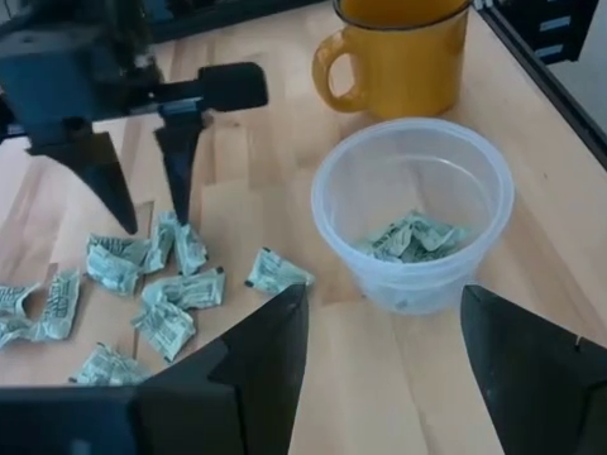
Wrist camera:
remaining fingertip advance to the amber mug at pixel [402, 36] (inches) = 9.1
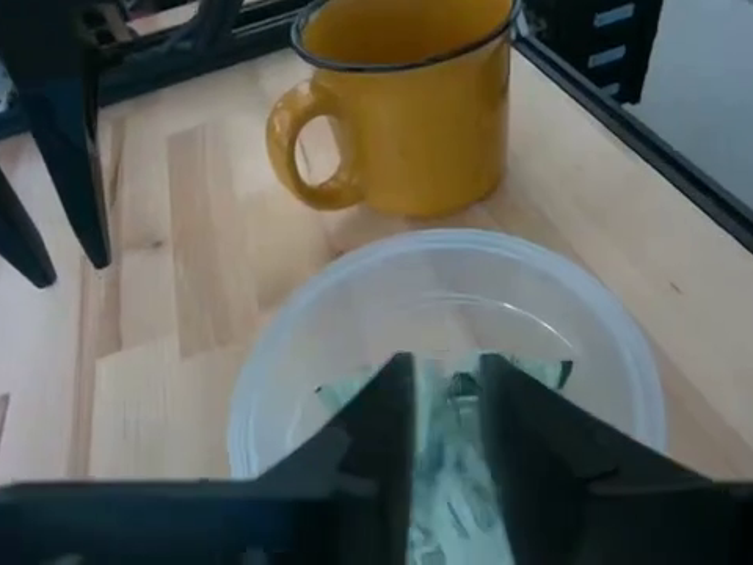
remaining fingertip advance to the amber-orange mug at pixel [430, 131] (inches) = 6.1
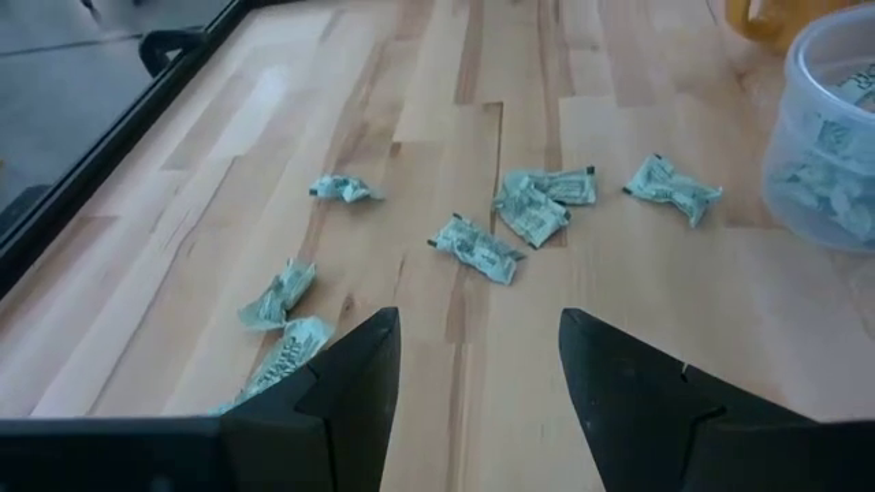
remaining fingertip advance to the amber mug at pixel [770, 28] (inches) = 10.4
